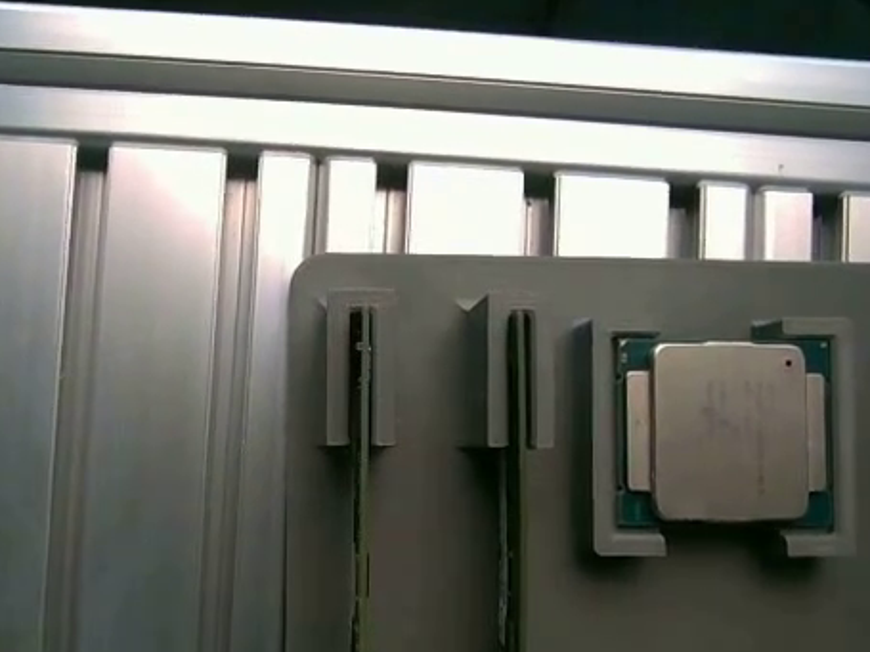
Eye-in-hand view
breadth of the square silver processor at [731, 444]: 38 mm
